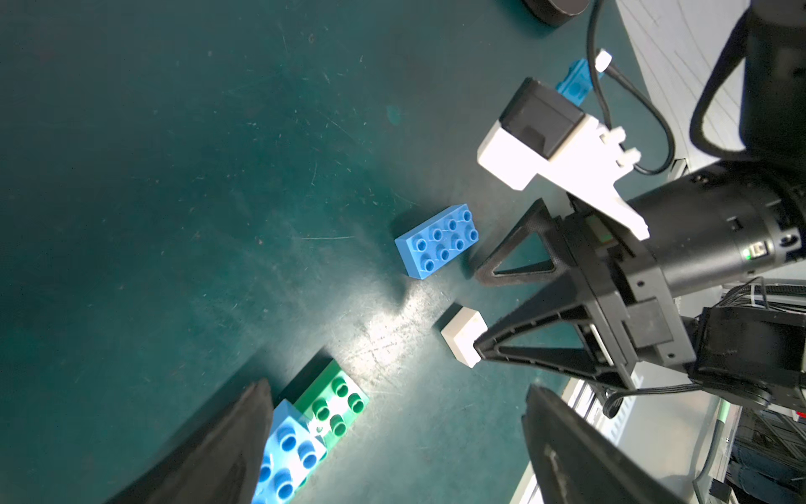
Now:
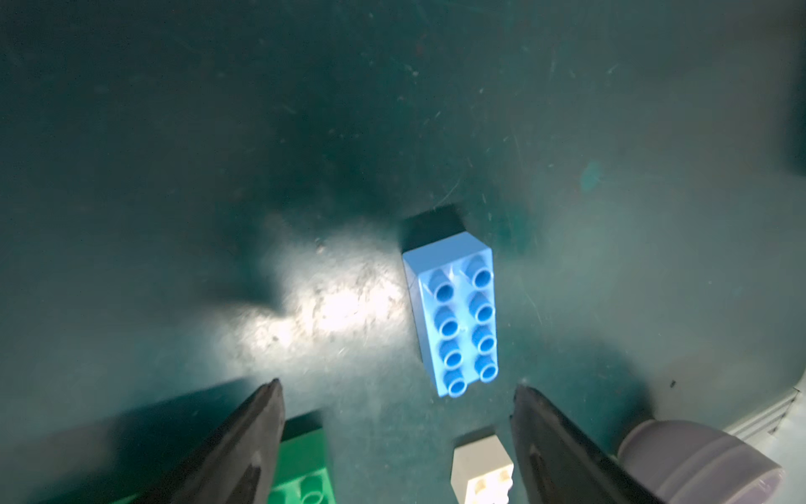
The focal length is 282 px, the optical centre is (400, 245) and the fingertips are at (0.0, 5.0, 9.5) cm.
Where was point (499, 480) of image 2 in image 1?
[473, 323]
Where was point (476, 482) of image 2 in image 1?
[459, 335]
